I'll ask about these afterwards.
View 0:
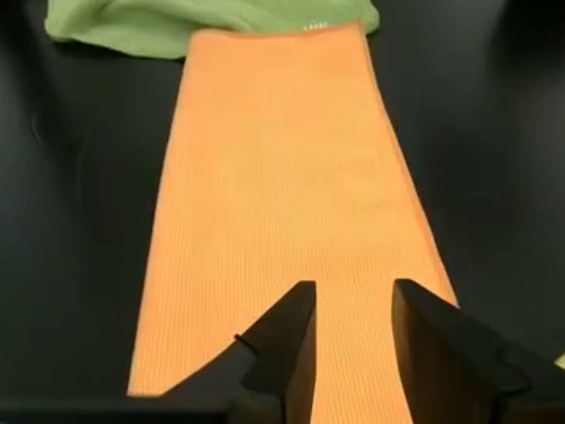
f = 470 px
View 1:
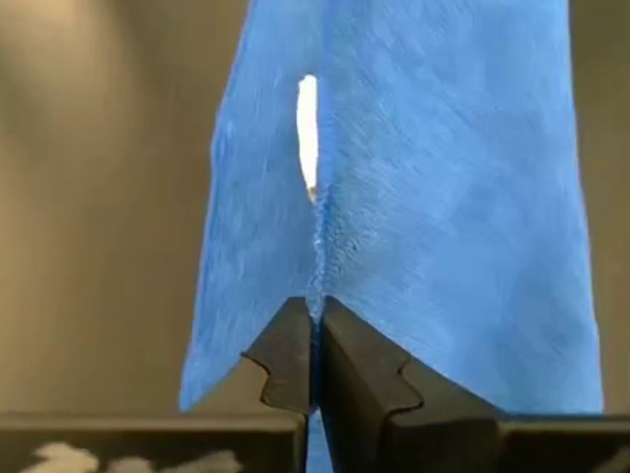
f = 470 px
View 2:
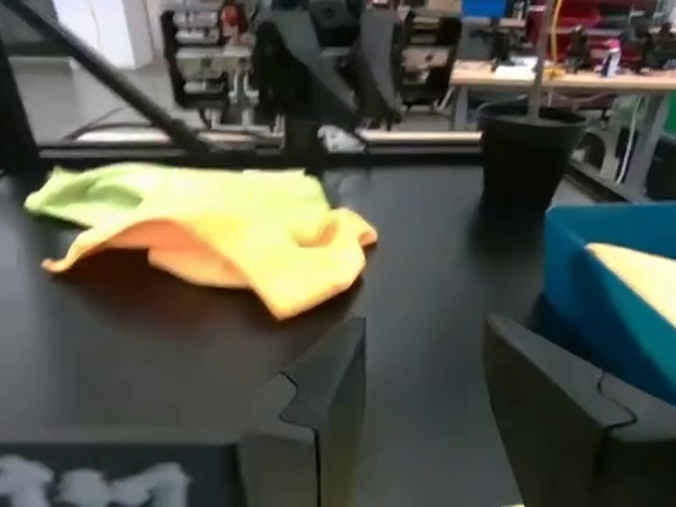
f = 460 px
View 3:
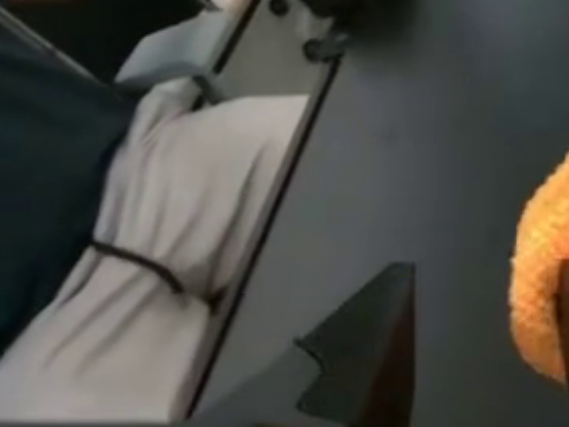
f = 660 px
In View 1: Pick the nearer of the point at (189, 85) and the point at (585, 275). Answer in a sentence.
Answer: Between the point at (189, 85) and the point at (585, 275), the one that comes first in depth is the point at (585, 275).
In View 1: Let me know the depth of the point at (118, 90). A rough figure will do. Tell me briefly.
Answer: The point at (118, 90) sits 10 inches from the camera.
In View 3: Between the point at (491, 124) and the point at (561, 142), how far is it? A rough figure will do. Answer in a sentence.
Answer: The Euclidean distance from the point at (561, 142) to the point at (491, 124) measures 1 inch.
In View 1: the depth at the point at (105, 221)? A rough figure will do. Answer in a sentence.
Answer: The z-distance from the camera to the point at (105, 221) is 8 inches.
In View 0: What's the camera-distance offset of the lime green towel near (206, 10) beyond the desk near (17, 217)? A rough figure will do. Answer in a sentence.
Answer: Behind the desk near (17, 217), at a greater camera distance, sits the lime green towel near (206, 10), by 5 inches.
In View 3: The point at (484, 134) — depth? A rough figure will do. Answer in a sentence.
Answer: The point at (484, 134) appears at a camera distance of 8 inches.
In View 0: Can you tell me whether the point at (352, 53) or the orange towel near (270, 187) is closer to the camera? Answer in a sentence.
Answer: Between the point at (352, 53) and the orange towel near (270, 187), the lens is nearest to the orange towel near (270, 187).
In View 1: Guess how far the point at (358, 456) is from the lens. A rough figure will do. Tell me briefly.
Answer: The camera depth at the point at (358, 456) is 3 inches.
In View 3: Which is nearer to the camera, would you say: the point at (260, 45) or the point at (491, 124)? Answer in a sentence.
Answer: Out of the point at (260, 45) and the point at (491, 124), closest to the camera is the point at (491, 124).
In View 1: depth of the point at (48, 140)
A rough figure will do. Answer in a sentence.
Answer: The point at (48, 140) has a depth from the camera of 9 inches.
